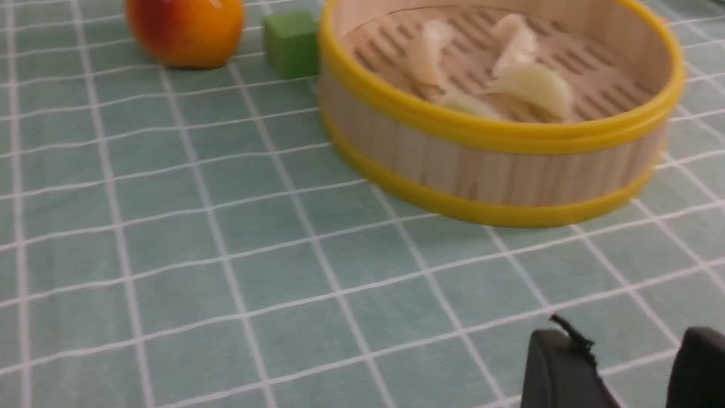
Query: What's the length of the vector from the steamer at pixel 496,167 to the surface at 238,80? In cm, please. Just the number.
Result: 21.1
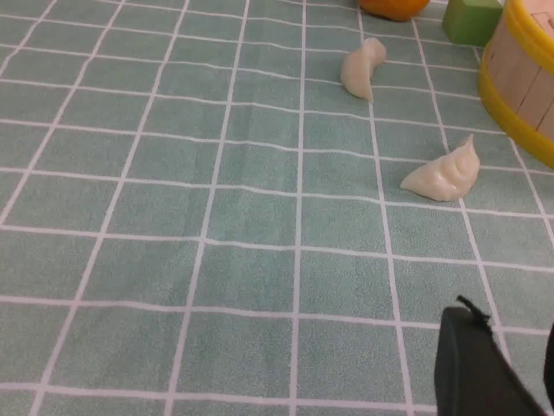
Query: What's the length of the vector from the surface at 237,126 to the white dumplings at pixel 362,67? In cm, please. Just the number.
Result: 10.3
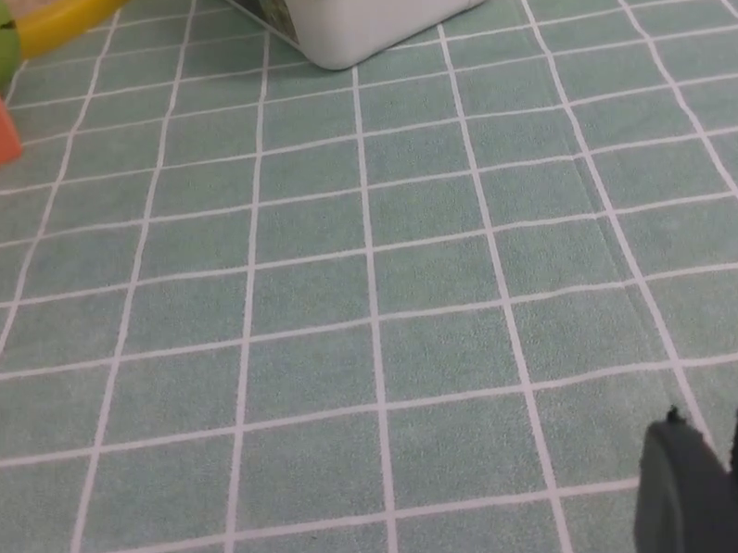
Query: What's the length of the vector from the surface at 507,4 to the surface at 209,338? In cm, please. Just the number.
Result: 27.6
